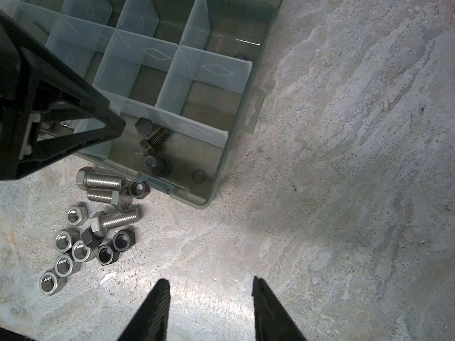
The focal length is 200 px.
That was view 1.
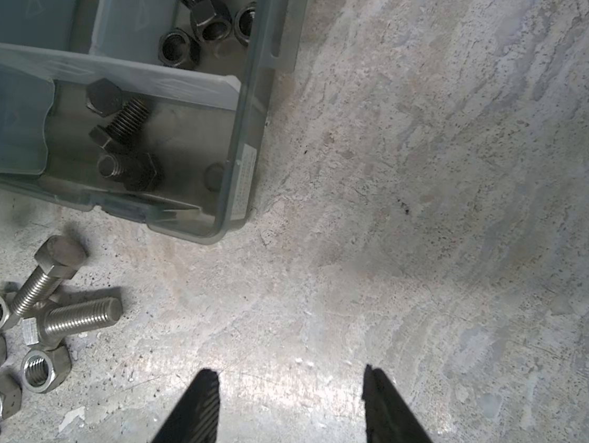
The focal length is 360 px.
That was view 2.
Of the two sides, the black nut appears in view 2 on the left.
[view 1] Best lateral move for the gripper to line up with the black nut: left.
